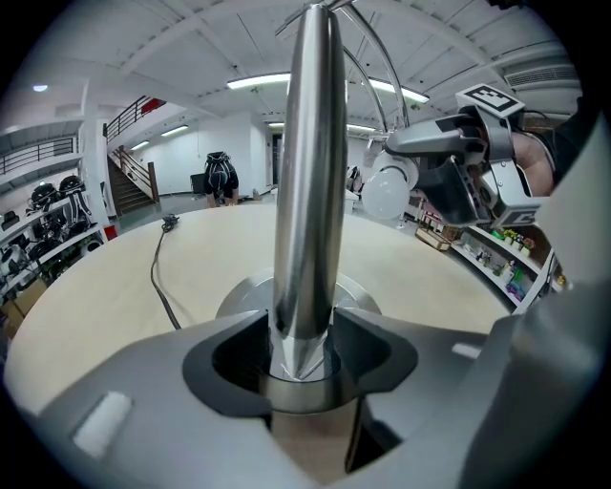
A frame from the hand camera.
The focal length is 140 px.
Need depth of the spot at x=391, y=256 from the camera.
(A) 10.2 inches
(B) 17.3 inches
(A)

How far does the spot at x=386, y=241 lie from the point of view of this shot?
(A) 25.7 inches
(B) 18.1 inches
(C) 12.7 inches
(C)

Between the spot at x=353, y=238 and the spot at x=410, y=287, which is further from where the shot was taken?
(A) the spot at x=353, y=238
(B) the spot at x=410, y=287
(A)

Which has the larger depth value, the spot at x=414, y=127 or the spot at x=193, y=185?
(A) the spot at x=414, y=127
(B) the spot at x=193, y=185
(B)

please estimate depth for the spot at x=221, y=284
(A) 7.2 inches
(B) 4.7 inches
(A)

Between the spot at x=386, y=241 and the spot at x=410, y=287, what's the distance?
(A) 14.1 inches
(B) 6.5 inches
(B)

